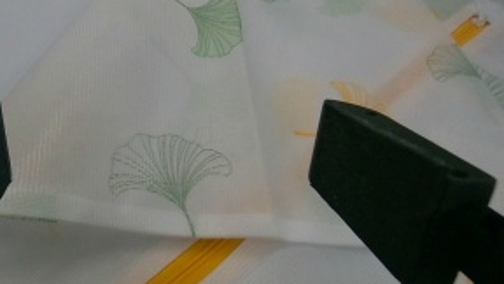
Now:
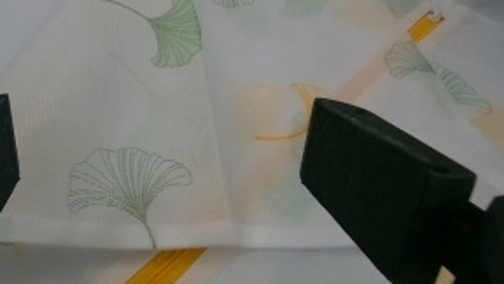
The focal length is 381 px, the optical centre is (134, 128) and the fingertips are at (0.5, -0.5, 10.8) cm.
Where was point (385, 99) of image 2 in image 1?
[426, 101]
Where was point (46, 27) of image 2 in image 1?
[87, 11]
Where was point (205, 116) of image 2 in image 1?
[245, 108]
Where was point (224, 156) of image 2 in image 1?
[264, 149]
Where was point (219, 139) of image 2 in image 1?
[259, 131]
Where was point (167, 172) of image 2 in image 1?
[206, 161]
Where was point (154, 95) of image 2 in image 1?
[195, 84]
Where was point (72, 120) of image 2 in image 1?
[113, 104]
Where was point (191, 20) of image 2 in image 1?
[232, 11]
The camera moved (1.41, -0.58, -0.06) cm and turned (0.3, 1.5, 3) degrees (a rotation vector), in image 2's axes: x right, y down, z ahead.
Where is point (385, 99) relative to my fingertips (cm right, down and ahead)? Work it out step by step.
Same point in image 1: (426, 101)
Lens distortion: small
Without the rotation = (426, 101) rotated by (-0.3, -1.5, -3) degrees = (409, 89)
Disparity in x = 409 - 385 = 24 px
Pixels from centre = 409 - 134 = 275 px
Depth = (focal length * move right - pixels from centre * move ahead) / disparity = (381 * 1.41 - 275 * (-0.06)) / 24 = (537.21 - (-16.5)) / 24 = 553.71 / 24 = 23.1 cm
Right of the camera = (x - centre x) * depth / focal length = (385 - 134) * 23.1 / 381 = 15.2 cm
Down from the camera = (y - centre y) * depth / focal length = (99 - 128) * 23.1 / 381 = -1.8 cm
From the fingertips = (right, down, depth) - fingertips = (15.2, -1.8, 23.1) - (0.5, -0.5, 10.8) = (14.7, -1.3, 12.3) cm
Between the fingers? no
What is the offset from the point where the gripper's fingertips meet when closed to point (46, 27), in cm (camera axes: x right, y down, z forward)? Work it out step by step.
Same point in image 1: (87, 11)
Lens distortion: small
Without the rotation = (87, 11) rotated by (-0.3, -1.5, -3) degrees = (71, 16)
Disparity in x = 71 - 46 = 25 px
Pixels from centre = 71 - 134 = -63 px
Depth = (focal length * move right - pixels from centre * move ahead) / disparity = (381 * 1.41 - (-63) * (-0.06)) / 25 = (537.21 - 3.78) / 25 = 533.43 / 25 = 21.3 cm
Right of the camera = (x - centre x) * depth / focal length = (46 - 134) * 21.3 / 381 = -4.9 cm
Down from the camera = (y - centre y) * depth / focal length = (27 - 128) * 21.3 / 381 = -5.6 cm
From the fingertips = (right, down, depth) - fingertips = (-4.9, -5.6, 21.3) - (0.5, -0.5, 10.8) = (-5.4, -5.1, 10.5) cm
Between the fingers? no
